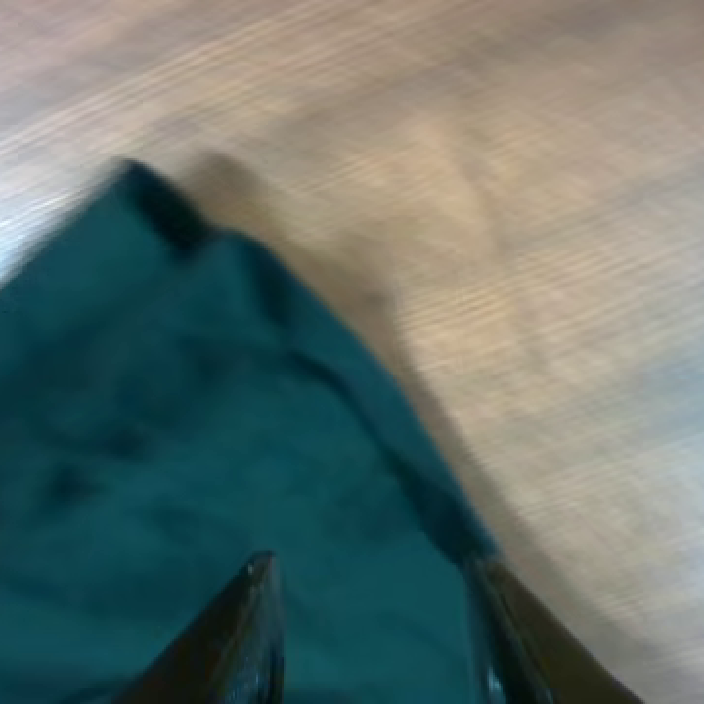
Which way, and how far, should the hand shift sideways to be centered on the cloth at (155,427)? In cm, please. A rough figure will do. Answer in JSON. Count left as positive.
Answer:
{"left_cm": 8}
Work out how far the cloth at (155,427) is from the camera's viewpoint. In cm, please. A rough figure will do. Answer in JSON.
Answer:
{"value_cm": 22}
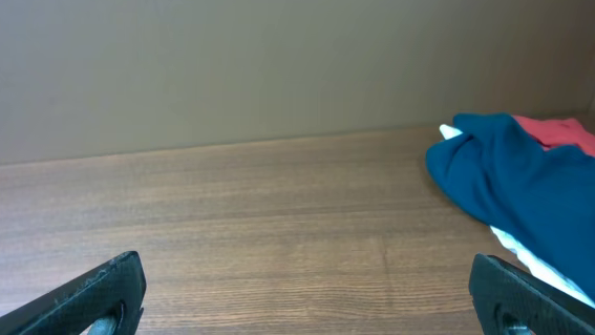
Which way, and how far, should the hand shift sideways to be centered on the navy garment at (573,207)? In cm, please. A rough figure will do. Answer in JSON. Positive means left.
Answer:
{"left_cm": -24}
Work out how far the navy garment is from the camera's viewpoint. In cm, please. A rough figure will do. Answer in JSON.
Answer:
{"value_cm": 32}
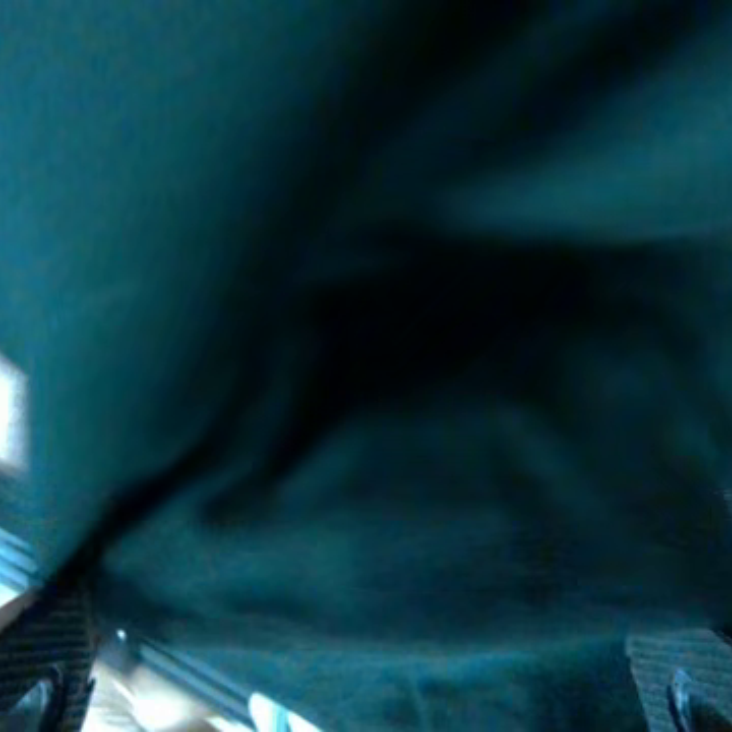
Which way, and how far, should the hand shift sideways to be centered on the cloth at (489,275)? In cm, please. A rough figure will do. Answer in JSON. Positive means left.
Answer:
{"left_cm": -2}
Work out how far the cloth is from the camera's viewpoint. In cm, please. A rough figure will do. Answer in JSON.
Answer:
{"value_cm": 11}
